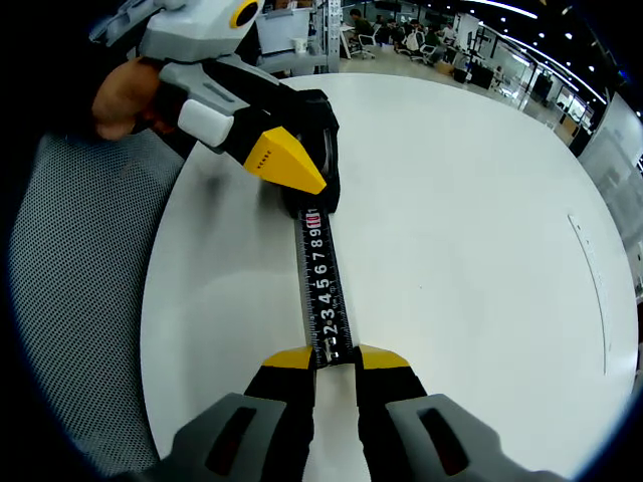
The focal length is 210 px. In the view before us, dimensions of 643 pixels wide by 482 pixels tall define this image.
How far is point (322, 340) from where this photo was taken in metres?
0.109

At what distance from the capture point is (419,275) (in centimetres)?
14.6

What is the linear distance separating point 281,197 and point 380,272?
10.7 centimetres

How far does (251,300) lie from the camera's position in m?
0.140

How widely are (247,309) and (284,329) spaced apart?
0.100 feet

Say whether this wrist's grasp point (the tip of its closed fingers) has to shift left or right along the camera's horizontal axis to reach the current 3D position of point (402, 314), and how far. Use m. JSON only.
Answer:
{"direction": "right", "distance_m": 0.045}

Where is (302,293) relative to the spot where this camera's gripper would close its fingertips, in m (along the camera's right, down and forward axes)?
(-0.022, -0.030, 0.015)

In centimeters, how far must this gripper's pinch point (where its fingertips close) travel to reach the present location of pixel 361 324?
2.1

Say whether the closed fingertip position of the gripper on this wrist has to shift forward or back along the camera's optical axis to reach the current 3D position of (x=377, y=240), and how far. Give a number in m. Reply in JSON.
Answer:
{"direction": "forward", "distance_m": 0.035}

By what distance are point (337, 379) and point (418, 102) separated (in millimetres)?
415

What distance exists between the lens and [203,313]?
5.31 inches

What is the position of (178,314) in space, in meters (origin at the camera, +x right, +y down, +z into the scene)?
(-0.121, 0.054, 0.133)

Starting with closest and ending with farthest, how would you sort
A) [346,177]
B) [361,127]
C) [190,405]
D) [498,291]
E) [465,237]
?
[190,405], [498,291], [465,237], [346,177], [361,127]

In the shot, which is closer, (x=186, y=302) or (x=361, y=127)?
(x=186, y=302)

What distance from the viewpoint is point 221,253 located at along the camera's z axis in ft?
0.521

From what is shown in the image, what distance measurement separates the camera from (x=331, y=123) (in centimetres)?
12.9

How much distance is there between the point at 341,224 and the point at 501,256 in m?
0.155

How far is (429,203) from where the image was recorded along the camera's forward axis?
0.178 m

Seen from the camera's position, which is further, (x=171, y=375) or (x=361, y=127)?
(x=361, y=127)

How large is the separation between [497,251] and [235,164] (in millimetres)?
287

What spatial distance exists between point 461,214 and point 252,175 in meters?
0.211

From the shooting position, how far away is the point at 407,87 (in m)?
0.333

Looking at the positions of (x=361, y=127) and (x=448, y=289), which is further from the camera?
(x=361, y=127)

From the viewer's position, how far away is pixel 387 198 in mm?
181

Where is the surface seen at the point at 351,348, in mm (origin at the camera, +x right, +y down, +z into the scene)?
(12, 56, 107)

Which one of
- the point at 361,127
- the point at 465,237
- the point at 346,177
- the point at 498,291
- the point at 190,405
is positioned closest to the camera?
the point at 190,405

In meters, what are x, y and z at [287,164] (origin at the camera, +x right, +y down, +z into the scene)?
(-0.025, -0.049, 0.118)
